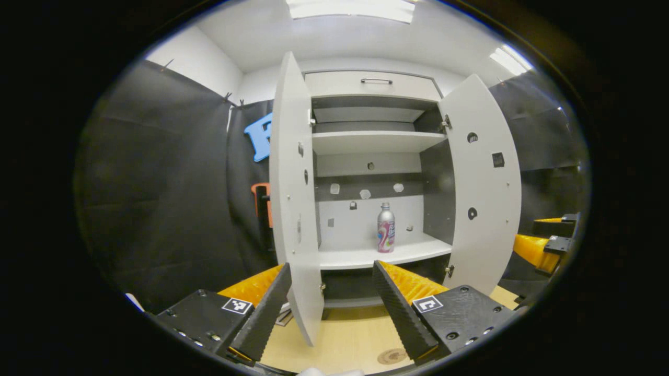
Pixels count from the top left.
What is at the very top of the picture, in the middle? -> A ceiling light
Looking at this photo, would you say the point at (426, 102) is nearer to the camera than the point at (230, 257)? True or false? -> true
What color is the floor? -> Light wood color
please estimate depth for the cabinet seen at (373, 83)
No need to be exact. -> 44 cm, roughly.
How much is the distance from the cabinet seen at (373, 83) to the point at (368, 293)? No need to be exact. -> Straight line: 84 cm.
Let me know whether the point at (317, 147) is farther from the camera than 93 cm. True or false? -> false
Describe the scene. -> A tall white and gray cabinet stands with both doors open, and a single bottle sits on one of its shelves. Black sheeting covers the walls on either side, with large colored letter shapes partly visible on the left. The black and orange fingers of a gripper reach in from the bottom of the view.
